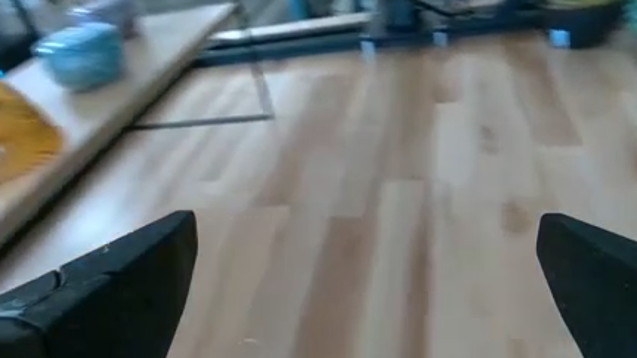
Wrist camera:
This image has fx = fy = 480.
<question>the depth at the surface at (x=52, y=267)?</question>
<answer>45 centimetres</answer>
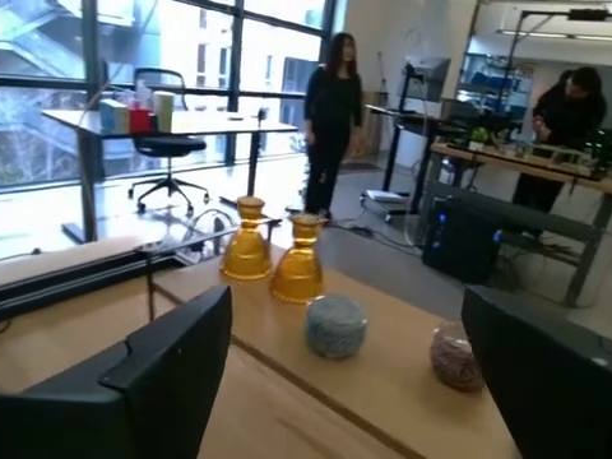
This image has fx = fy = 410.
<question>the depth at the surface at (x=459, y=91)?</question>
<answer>448 centimetres</answer>
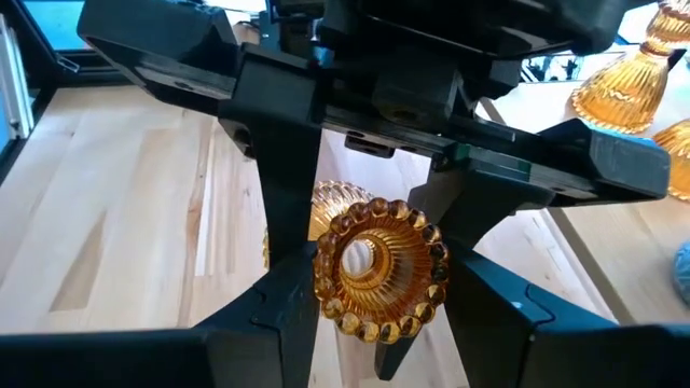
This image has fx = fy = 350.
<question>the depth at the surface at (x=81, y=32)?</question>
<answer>9 centimetres</answer>
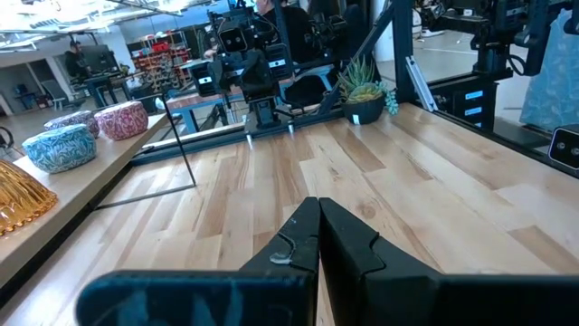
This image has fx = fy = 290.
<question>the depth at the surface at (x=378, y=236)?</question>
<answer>7 centimetres</answer>
